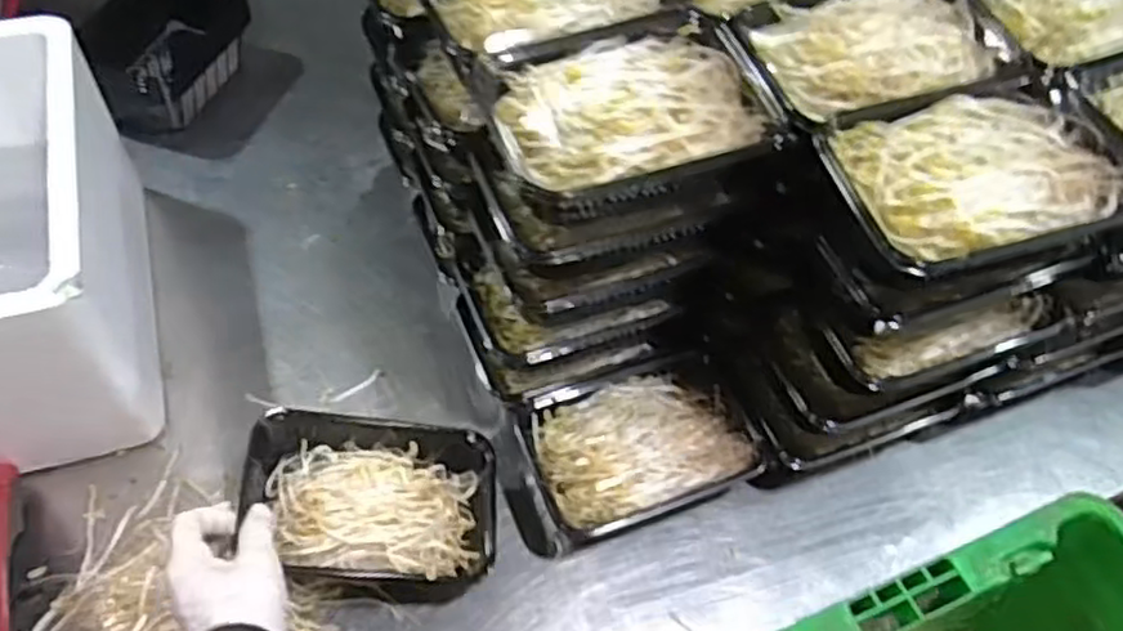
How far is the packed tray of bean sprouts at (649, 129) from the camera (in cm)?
55.0
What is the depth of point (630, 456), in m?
0.66
